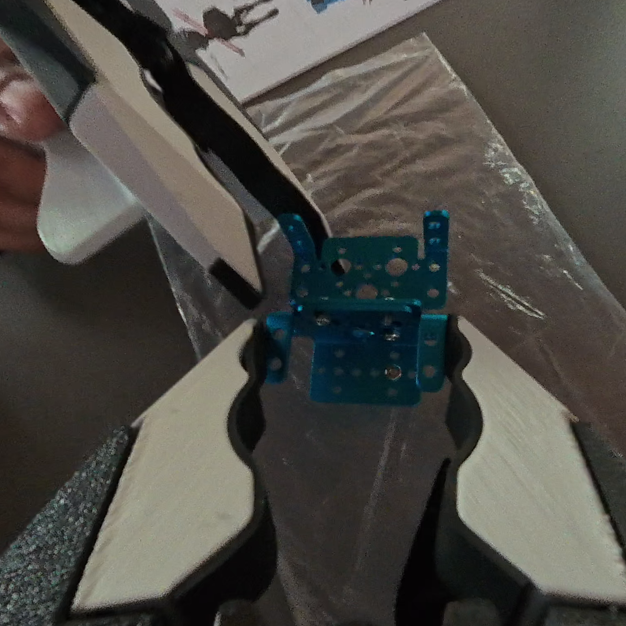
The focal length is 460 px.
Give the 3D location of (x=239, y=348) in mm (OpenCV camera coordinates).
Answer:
(-18, 10, 118)

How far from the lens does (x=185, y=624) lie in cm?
6.2

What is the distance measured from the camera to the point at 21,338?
231 mm

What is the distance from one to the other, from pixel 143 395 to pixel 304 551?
0.320ft

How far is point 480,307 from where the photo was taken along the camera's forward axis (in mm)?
196

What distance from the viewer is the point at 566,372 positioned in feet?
0.580

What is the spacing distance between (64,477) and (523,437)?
0.632ft

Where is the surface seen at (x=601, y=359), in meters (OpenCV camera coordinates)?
(0.121, 0.020, 0.176)

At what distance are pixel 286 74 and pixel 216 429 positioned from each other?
0.235m

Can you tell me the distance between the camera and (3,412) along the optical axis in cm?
21.6

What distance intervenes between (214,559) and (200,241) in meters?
0.086

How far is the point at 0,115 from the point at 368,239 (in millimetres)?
115

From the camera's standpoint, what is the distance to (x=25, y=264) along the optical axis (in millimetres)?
248

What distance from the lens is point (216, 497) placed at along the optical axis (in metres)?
0.075

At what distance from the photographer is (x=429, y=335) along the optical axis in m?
0.135

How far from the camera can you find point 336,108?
0.832 ft

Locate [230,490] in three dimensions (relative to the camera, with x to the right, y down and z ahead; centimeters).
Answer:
(-1.4, 3.0, 7.5)
